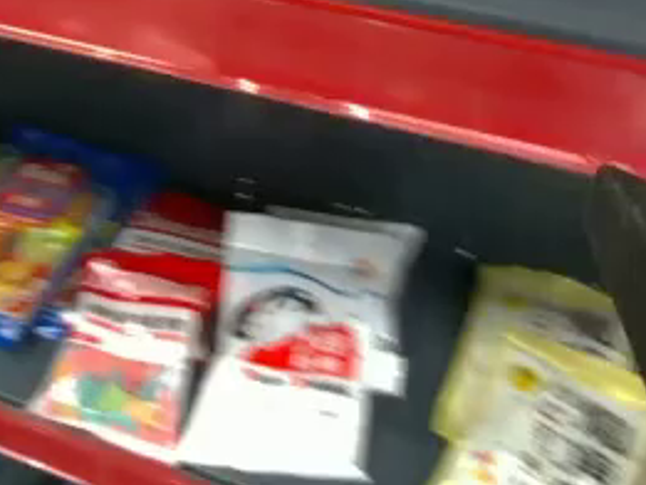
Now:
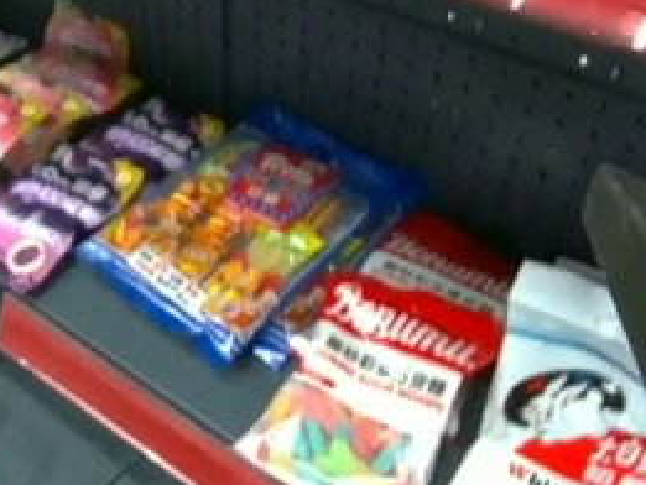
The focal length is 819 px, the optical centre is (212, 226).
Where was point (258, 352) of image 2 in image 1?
[38, 330]
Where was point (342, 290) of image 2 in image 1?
[95, 265]
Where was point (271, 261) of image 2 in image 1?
[37, 254]
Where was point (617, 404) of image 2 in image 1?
[309, 306]
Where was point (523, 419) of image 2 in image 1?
[243, 333]
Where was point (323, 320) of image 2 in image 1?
[82, 292]
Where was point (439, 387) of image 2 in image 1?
[179, 324]
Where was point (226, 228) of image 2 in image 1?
out of view
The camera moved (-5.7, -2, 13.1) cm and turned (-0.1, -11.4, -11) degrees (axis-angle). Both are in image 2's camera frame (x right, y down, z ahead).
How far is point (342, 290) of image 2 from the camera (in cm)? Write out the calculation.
In image 1: (95, 265)
Lens distortion: small
Corrected for the turn = (95, 265) rotated by (0.1, 11.4, 11) degrees = (253, 256)
Parallax in x = 253 - 342 = -89 px
Pixels from centre = 253 - 212 = 41 px
Depth = (focal length × move right - pixels from centre × move ahead) / parallax = (819 × (-5.7) - 41 × 13.1) / (-89) = (-4668.3 - 537.1) / (-89) = -5205.4 / (-89) = 58.5 cm
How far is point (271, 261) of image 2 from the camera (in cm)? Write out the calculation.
In image 1: (37, 254)
Lens distortion: small
Corrected for the turn = (37, 254) rotated by (0.1, 11.4, 11) degrees = (200, 234)
Parallax in x = 200 - 271 = -71 px
Pixels from centre = 200 - 212 = -12 px
Depth = (focal length × move right - pixels from centre × move ahead) / parallax = (819 × (-5.7) - (-12) × 13.1) / (-71) = (-4668.3 - (-157.2)) / (-71) = -4511.1 / (-71) = 63.5 cm
